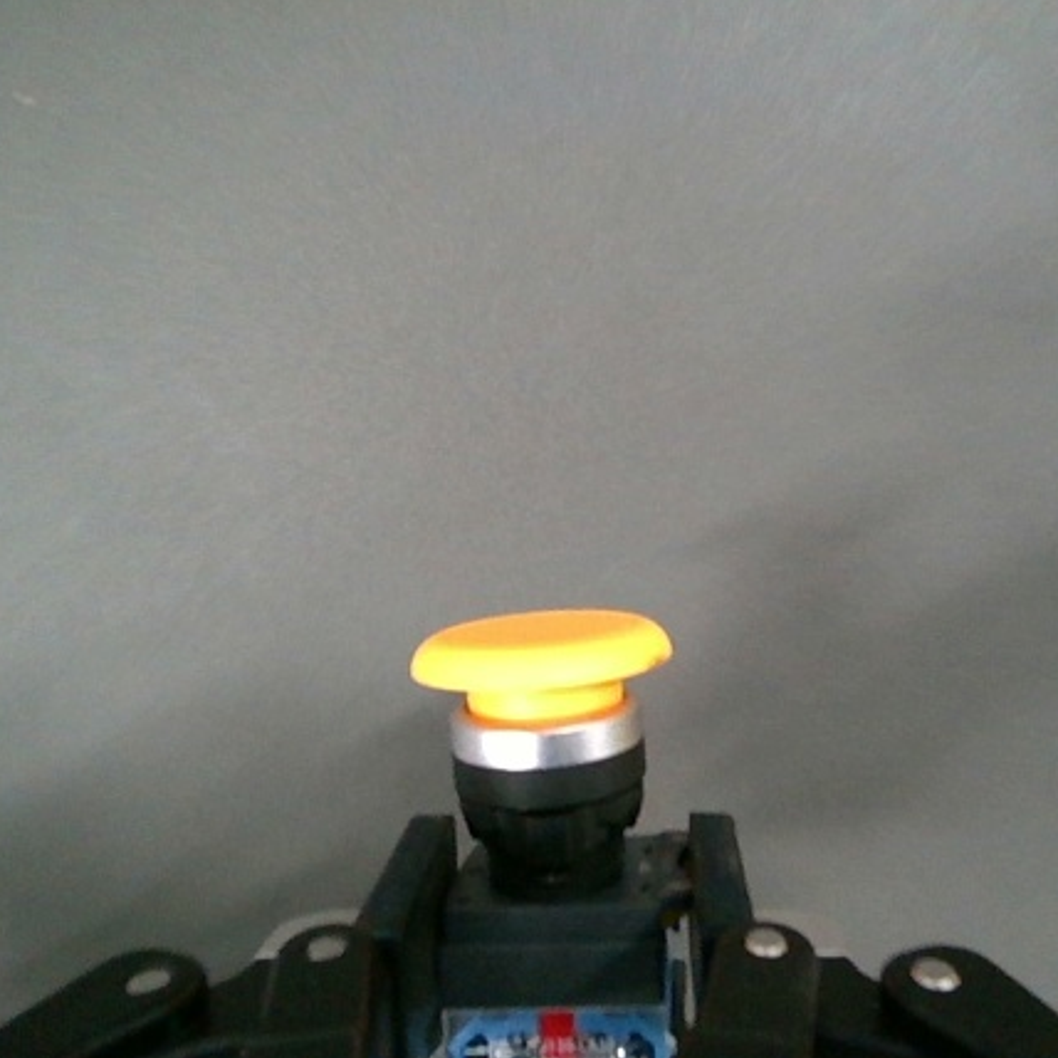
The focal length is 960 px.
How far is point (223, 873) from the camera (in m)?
0.26
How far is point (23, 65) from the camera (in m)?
0.23
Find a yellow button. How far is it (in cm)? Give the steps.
Position in the image: (537, 666)
Opposite edges: (411, 668), (651, 668)
Span in the image = 651 - 411 = 240 px
True span ≈ 3.5 cm
Depth = focal length * true span / span in the image = 960 * 3.5 / 240 = 14.0 cm
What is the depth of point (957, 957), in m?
0.11
